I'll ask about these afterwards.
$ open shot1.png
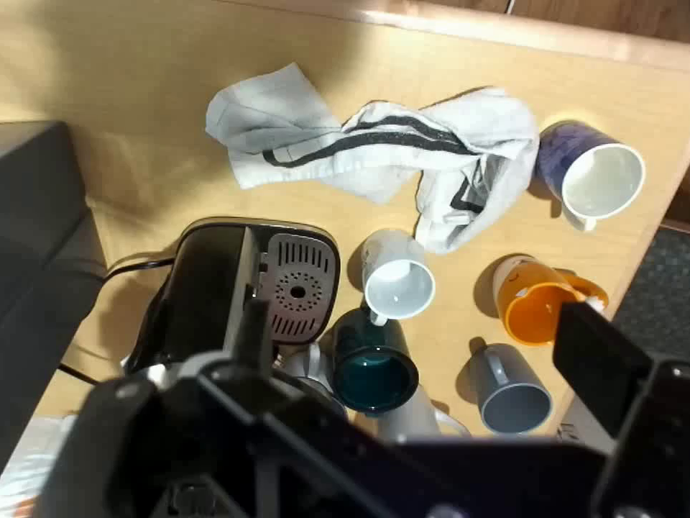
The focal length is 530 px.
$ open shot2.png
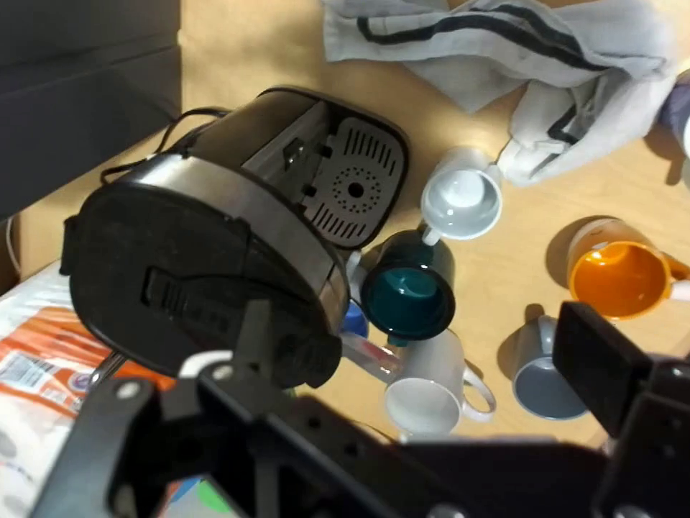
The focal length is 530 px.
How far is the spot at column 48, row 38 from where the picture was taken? ~38.6 cm
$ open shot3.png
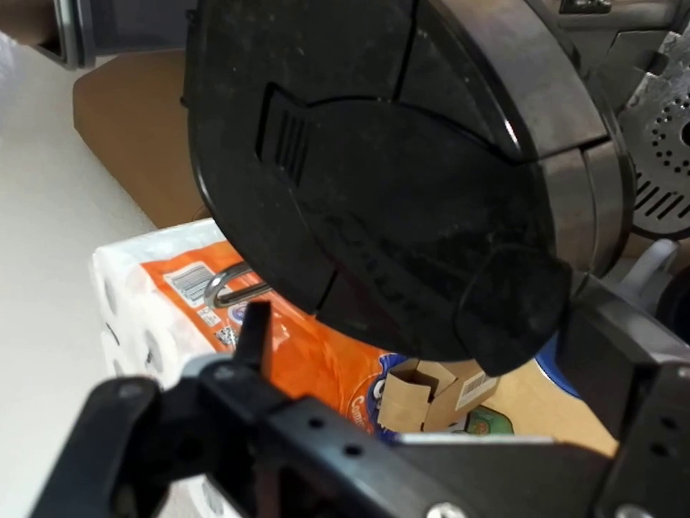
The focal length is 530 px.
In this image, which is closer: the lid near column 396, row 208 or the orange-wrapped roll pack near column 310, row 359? The lid
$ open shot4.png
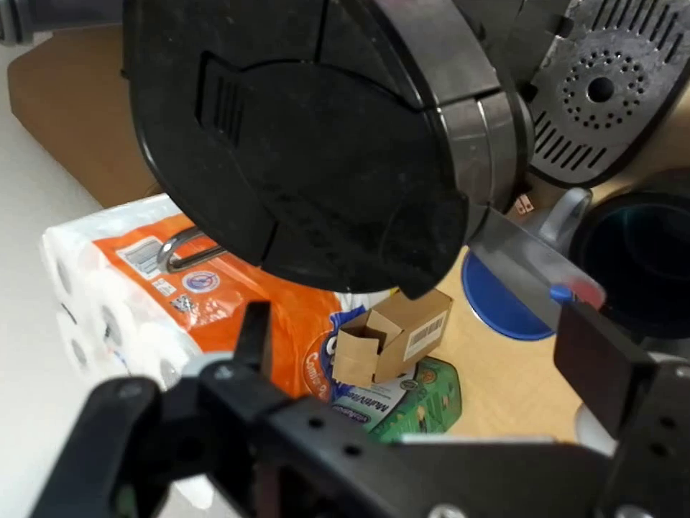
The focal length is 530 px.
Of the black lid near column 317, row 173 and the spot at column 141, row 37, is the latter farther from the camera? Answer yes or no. Yes
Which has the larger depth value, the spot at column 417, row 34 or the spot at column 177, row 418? The spot at column 417, row 34
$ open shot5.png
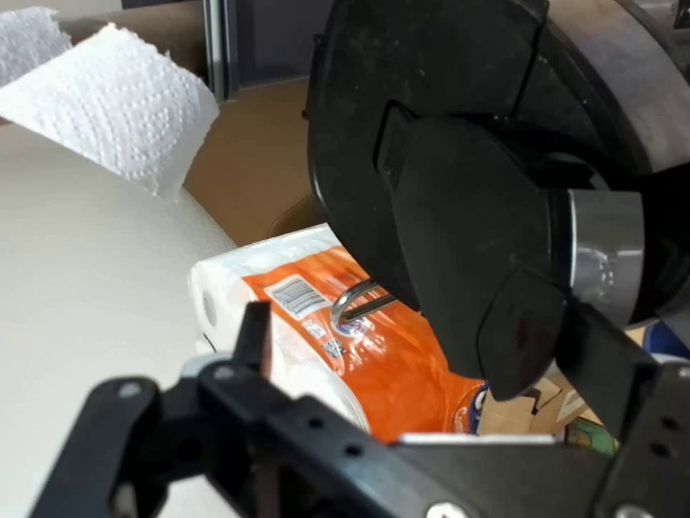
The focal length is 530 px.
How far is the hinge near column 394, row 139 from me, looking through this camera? ~23.3 cm
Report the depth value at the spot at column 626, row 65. ~16.7 cm
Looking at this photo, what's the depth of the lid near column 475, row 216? ~19.7 cm
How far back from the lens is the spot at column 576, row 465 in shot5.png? ~9.2 cm
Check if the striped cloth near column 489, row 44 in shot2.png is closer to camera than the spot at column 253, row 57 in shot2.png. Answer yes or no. Yes
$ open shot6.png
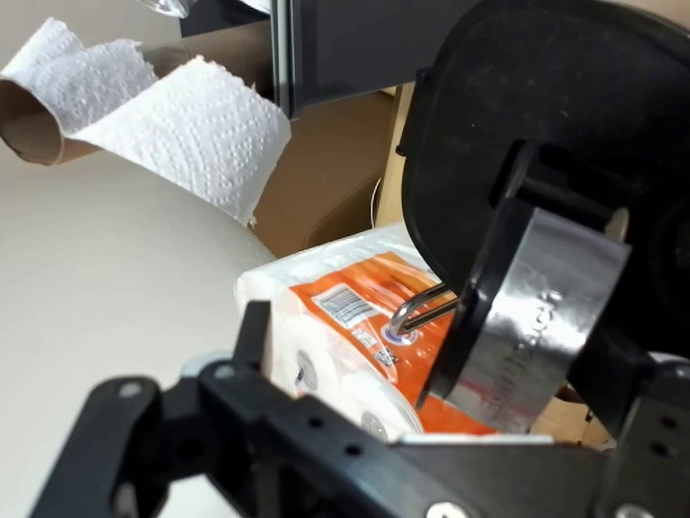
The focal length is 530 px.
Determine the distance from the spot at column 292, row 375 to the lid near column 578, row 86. ~44.2 cm
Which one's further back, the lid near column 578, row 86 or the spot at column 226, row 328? The spot at column 226, row 328
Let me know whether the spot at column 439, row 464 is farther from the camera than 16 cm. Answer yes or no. No
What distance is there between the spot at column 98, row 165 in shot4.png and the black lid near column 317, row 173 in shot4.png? ~96.5 cm
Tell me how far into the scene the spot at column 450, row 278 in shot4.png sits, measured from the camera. ~57.5 cm
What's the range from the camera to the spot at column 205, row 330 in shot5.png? ~62.8 cm
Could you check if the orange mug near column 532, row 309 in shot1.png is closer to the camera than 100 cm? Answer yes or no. Yes
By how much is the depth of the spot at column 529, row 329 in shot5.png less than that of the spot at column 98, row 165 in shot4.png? 85.4 cm
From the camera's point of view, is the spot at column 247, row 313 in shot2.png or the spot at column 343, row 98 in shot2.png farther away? The spot at column 343, row 98 in shot2.png
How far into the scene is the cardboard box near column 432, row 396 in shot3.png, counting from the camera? ~50.2 cm
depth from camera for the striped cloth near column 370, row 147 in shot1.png ~53.6 cm
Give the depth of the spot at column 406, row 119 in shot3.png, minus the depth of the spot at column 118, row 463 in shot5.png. 8.1 cm
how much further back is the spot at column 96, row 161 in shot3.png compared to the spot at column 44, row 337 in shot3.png ~36.5 cm
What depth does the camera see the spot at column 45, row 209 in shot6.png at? ~113.4 cm
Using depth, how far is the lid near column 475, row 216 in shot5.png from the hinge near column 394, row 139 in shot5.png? ~5.8 cm
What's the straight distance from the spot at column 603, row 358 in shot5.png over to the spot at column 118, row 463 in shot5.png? ~11.6 cm
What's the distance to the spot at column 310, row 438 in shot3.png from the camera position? ~8.7 cm
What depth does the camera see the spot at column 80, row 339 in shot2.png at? ~61.0 cm
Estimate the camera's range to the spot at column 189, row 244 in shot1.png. ~55.7 cm
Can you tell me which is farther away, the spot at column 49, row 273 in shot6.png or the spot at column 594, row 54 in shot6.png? The spot at column 49, row 273 in shot6.png
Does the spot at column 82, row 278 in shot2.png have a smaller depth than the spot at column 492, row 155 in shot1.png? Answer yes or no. Yes
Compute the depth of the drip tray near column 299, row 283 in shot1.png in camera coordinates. ~62.3 cm
